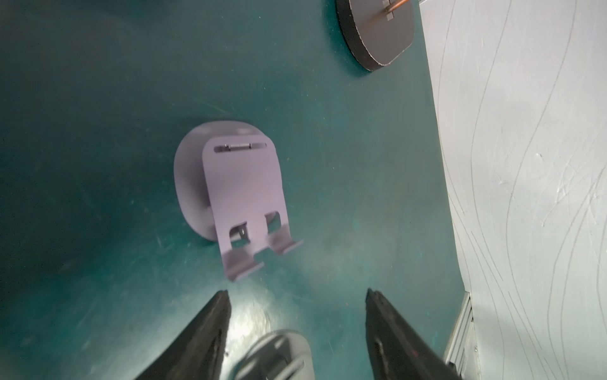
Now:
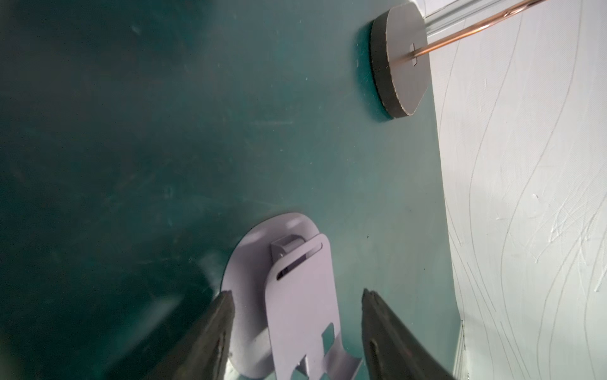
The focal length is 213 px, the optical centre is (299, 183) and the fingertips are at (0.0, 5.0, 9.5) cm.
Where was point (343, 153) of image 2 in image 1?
[303, 89]
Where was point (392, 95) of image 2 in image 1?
[359, 44]
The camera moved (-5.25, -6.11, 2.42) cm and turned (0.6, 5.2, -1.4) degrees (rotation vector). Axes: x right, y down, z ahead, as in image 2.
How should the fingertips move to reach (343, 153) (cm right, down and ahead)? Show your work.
Same point in image 1: (303, 89)
Lens distortion: small, but non-square pixels can throw off triangulation
Estimated depth ≈ 18.8 cm
Right of the camera ≈ 3.8 cm
Down from the camera ≈ -2.5 cm
Offset = (right, down, depth) − fingertips = (3.8, -2.5, 18.8) − (0.0, 5.0, 9.5) = (3.8, -7.5, 9.3) cm
Between the fingers? no
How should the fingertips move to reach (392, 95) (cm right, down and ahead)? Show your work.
Same point in image 1: (359, 44)
Lens distortion: small
Without the rotation = (359, 44) rotated by (-0.6, -5.2, 1.4) degrees = (342, 51)
Parallax in x = 342 − 392 = -50 px
Pixels from centre = 342 − 299 = 43 px
Depth = (focal length × move right − pixels from centre × move ahead) ÷ parallax = (213 × (-5.25) − 43 × 2.42) ÷ (-50) = (-1118.25 − 104.06) ÷ (-50) = -1222.31 ÷ (-50) = 24.4 cm
Right of the camera ≈ 10.6 cm
Down from the camera ≈ -9.4 cm
Offset = (right, down, depth) − fingertips = (10.6, -9.4, 24.4) − (0.0, 5.0, 9.5) = (10.6, -14.4, 14.9) cm
Between the fingers? no
